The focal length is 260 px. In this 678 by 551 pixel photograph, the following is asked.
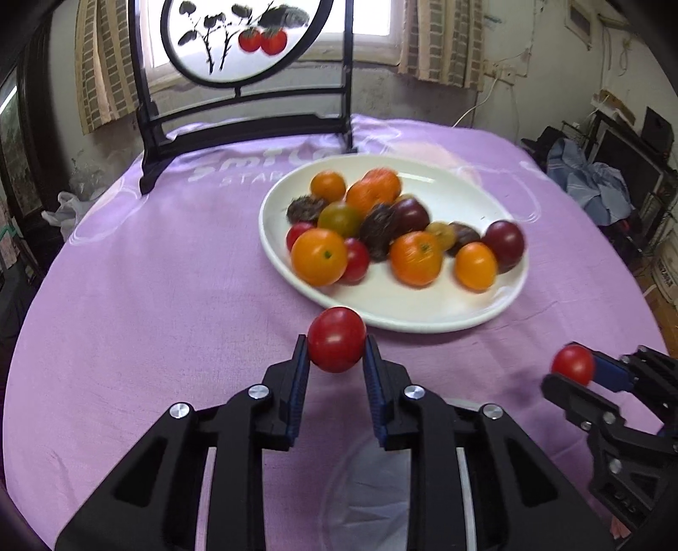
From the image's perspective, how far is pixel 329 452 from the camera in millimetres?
130

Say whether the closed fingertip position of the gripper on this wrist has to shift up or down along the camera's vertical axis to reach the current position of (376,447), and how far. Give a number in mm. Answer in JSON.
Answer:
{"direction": "down", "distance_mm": 66}

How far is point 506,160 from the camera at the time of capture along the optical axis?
390 millimetres

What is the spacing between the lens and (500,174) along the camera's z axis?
34.9 cm

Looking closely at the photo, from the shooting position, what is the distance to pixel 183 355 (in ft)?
0.537

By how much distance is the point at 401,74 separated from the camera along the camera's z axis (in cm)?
75.6

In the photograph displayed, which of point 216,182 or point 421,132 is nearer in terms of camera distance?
point 216,182

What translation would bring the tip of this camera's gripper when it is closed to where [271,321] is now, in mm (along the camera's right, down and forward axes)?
(-47, -4, 57)

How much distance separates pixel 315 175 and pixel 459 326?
199mm

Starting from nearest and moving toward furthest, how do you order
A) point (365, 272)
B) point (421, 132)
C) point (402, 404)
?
point (402, 404) → point (365, 272) → point (421, 132)

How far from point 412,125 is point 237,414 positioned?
21.89 inches

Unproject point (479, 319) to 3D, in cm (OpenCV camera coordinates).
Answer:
(9.3, 2.6, 14.8)

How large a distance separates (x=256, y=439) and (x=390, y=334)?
134mm

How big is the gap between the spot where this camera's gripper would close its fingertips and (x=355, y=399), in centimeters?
4.8

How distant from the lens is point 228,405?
0.071 m

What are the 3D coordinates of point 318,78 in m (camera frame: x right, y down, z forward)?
(-0.065, -0.756, 0.767)

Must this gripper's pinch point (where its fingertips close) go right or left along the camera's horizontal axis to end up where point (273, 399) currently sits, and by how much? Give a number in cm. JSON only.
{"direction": "left", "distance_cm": 2.0}

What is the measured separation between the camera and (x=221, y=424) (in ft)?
0.203

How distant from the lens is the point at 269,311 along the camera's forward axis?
0.633 ft

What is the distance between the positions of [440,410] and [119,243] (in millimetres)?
353

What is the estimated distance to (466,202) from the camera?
0.275 meters

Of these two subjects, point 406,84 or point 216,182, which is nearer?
point 216,182

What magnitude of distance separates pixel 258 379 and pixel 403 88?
1.094 metres

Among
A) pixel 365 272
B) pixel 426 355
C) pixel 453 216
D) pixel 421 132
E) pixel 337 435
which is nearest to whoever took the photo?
pixel 337 435

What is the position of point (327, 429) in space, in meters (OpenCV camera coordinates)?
(-0.005, 0.091, 0.140)

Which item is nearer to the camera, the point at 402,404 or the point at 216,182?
the point at 402,404

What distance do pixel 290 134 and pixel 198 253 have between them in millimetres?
260
